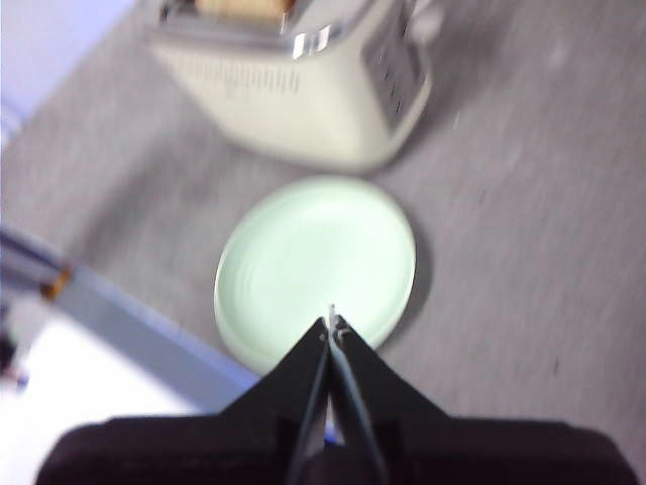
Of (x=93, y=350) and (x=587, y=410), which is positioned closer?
(x=587, y=410)

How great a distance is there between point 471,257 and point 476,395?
0.12 metres

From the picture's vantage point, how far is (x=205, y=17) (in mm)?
391

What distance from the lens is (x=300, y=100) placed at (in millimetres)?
389

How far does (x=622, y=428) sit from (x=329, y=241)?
277 mm

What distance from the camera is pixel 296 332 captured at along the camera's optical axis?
421mm

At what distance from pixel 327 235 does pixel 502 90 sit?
0.23m

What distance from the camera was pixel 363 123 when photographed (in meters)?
0.40

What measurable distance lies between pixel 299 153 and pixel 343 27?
7.08 inches

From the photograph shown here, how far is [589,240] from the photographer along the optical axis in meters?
0.37

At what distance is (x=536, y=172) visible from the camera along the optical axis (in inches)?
16.19

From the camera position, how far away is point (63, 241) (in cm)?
59.4

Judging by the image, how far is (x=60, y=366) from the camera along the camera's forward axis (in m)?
0.51

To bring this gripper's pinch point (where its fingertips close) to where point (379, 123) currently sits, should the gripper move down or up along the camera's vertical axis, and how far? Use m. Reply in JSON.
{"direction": "up", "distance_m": 0.132}

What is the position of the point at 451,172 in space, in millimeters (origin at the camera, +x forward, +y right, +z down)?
(441, 117, -67)

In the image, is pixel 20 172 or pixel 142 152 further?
pixel 20 172

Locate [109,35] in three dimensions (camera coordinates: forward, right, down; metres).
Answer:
(0.806, -0.391, -0.362)

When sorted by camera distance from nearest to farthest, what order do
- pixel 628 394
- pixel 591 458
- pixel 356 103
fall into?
pixel 591 458 < pixel 628 394 < pixel 356 103

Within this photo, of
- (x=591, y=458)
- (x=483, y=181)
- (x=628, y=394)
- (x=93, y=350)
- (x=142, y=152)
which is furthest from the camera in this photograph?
(x=142, y=152)

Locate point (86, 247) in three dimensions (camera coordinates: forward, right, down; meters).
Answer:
(0.574, -0.307, 0.008)

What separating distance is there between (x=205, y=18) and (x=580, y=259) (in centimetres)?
36.9

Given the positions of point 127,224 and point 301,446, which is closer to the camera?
point 301,446

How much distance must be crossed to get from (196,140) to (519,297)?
436 mm

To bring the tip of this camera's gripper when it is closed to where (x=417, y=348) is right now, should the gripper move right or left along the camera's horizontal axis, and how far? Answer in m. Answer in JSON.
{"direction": "right", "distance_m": 0.072}

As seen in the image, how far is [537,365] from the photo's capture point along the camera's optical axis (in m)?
0.34

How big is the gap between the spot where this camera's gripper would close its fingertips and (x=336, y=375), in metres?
0.03

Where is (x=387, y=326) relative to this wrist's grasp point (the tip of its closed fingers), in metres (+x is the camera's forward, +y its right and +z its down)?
(0.241, 0.046, 0.045)
